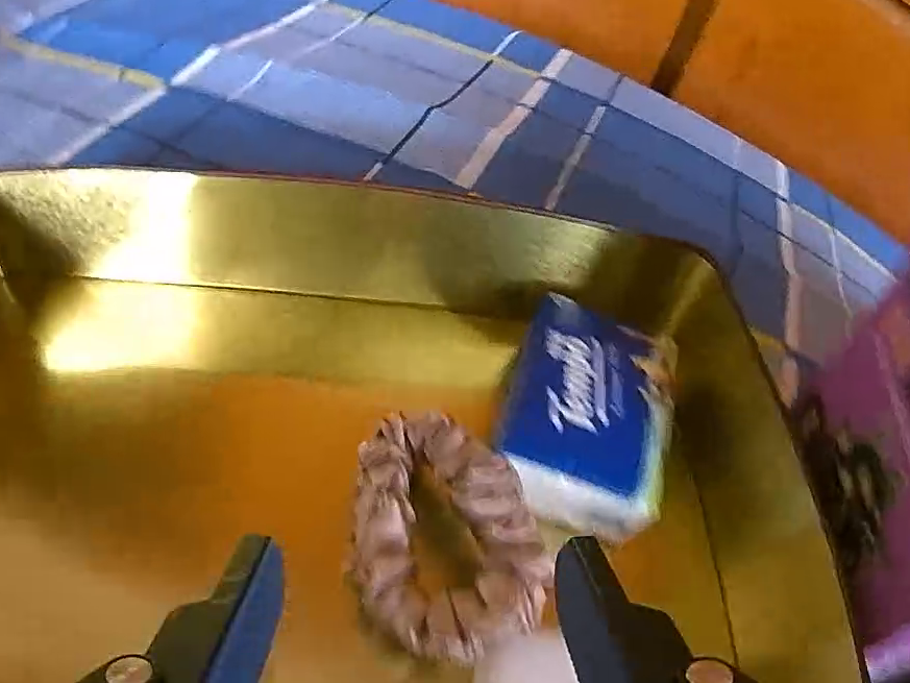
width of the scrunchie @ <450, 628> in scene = 5 cm
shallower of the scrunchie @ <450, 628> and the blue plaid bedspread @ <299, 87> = the scrunchie
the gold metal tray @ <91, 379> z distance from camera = 20 cm
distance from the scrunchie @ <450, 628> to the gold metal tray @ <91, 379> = 14 cm
